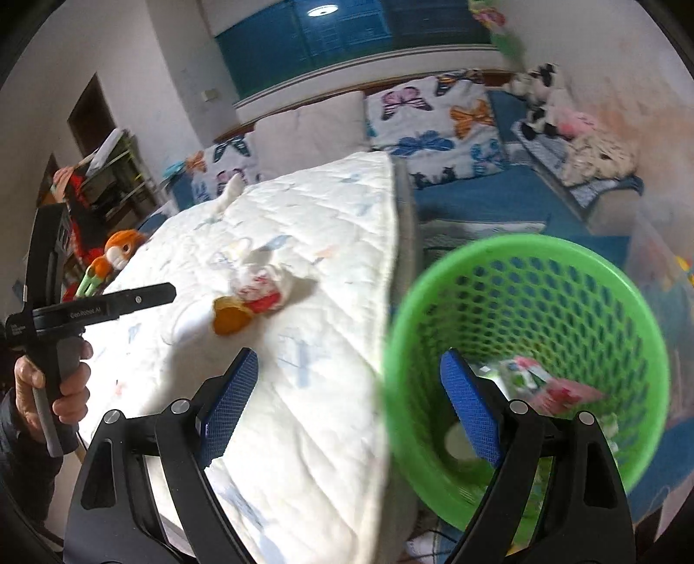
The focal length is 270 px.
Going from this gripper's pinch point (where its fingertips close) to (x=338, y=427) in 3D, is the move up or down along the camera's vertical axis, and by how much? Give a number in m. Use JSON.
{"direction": "down", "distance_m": 0.064}

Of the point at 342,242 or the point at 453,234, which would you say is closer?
the point at 342,242

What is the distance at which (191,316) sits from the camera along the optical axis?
30.5cm

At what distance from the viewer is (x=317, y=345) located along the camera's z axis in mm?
220

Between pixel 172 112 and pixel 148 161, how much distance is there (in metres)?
0.510

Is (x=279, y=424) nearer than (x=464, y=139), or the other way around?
(x=279, y=424)

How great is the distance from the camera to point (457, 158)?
944 millimetres

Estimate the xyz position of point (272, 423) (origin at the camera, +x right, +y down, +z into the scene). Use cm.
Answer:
(-5.8, 10.9, 17.7)

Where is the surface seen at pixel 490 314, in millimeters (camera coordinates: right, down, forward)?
(170, 41, 289)

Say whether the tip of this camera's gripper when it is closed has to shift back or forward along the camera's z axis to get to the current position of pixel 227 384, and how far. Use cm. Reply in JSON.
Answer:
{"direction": "back", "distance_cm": 4.6}

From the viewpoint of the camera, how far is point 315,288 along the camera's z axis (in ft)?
0.890

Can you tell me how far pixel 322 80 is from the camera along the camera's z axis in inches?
58.98

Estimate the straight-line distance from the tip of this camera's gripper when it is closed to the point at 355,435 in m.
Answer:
0.072

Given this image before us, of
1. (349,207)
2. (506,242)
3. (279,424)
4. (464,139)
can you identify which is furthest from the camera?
(464,139)

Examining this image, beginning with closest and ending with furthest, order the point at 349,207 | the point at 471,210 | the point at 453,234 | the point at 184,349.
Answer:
the point at 184,349 → the point at 349,207 → the point at 453,234 → the point at 471,210

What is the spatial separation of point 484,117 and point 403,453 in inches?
46.89

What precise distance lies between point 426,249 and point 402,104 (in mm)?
654

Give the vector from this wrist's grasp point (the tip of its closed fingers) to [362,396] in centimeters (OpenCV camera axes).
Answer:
(0.9, 4.5, 4.6)

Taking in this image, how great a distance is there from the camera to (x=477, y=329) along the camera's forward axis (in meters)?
0.305

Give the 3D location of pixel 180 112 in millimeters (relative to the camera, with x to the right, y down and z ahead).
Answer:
(-1101, -1092, 1228)

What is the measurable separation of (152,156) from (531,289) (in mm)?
2283

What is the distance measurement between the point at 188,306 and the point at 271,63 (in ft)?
7.053

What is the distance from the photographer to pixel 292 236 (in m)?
0.367

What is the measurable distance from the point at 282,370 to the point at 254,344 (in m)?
0.048

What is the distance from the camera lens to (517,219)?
0.706m

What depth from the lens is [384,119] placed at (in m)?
0.958
